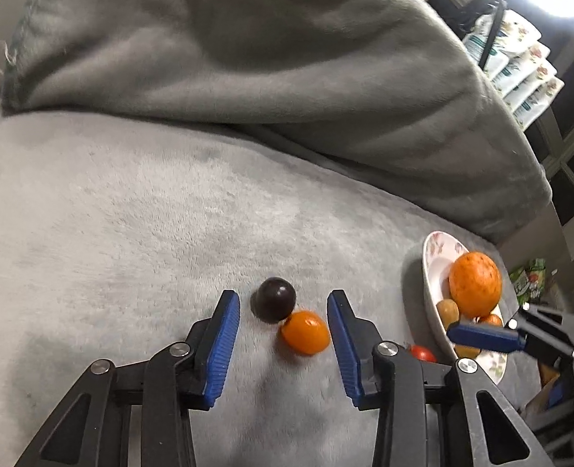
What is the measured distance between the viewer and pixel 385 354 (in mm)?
75

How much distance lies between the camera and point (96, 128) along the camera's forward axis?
0.512 ft

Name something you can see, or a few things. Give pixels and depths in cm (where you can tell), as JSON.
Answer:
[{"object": "dark round fruit", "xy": [275, 305], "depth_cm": 14.3}, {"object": "thick grey cushion", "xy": [245, 55], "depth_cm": 18.0}, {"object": "plate", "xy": [432, 270]}, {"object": "small orange fruit", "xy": [305, 332], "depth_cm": 13.9}]

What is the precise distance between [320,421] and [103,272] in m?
0.141

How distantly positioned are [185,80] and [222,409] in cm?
21.9

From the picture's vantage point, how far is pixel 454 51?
0.597ft

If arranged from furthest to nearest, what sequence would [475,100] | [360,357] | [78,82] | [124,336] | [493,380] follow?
1. [475,100]
2. [493,380]
3. [78,82]
4. [124,336]
5. [360,357]

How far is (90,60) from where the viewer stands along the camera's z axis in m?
0.133

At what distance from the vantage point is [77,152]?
0.455ft

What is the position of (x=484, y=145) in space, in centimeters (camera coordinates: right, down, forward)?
(25.1, -11.0, 26.6)

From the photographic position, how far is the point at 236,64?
7.25 inches

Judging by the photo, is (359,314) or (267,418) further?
(359,314)

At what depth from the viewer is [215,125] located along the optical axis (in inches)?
8.64

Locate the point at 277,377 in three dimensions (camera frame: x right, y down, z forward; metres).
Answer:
(-0.005, 0.078, 0.133)

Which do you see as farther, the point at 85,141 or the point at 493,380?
the point at 493,380

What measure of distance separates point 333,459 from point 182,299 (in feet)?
0.410

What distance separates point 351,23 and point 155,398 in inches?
9.71

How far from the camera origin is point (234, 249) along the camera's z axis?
16.6 cm
